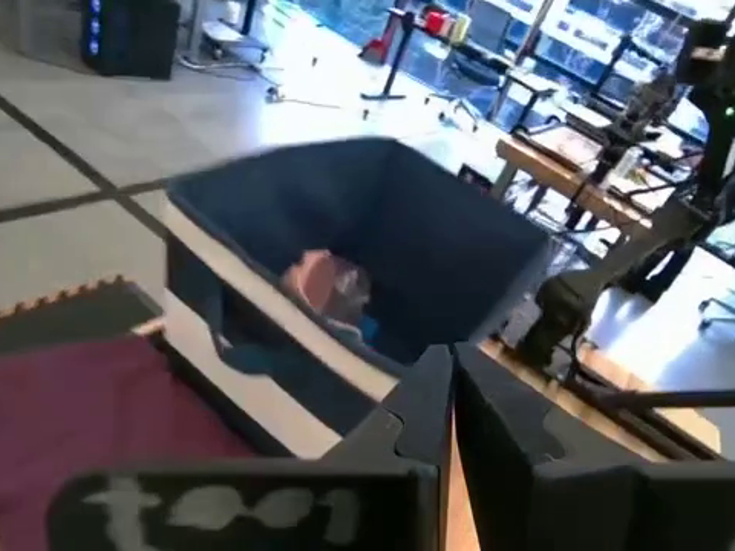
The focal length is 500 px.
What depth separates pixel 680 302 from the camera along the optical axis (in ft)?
12.717

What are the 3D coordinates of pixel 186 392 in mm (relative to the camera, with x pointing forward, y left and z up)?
(475, 167, -109)

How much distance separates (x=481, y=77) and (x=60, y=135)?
3157 mm

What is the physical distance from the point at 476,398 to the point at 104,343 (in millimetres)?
475

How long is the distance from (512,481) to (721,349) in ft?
13.988

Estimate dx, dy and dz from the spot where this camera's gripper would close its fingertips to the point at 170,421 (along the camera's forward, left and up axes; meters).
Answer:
(0.331, 0.187, -0.106)

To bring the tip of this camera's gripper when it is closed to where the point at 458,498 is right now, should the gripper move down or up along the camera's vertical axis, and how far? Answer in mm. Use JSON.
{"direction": "down", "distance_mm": 244}

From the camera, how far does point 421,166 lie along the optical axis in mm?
683

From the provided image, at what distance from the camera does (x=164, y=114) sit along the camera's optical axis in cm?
318.1

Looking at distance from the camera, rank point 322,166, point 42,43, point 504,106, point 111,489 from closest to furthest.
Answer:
point 111,489, point 322,166, point 42,43, point 504,106

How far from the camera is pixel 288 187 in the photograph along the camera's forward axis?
1.837ft

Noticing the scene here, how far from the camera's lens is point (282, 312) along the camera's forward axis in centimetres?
37.2

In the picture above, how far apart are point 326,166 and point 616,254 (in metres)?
0.478

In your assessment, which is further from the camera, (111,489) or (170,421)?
(170,421)

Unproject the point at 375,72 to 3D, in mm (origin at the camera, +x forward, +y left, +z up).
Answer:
(4782, -92, 1950)

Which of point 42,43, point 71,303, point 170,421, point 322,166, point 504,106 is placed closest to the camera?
point 170,421

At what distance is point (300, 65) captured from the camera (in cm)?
468.7

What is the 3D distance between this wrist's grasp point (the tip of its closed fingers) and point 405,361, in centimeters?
63.5

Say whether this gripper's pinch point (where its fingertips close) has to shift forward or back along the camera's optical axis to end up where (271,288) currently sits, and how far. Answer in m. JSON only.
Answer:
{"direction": "forward", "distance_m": 0.267}

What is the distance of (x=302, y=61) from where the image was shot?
185.62 inches

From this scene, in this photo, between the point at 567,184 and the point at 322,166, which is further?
the point at 567,184

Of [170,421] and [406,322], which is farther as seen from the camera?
[406,322]

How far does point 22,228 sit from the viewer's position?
1.971 meters

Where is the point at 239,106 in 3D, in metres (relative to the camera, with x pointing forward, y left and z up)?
(3.703, 0.919, 1.232)

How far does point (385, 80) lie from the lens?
464.4 cm

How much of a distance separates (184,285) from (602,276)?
0.603 meters

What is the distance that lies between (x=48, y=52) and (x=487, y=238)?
3.543 meters
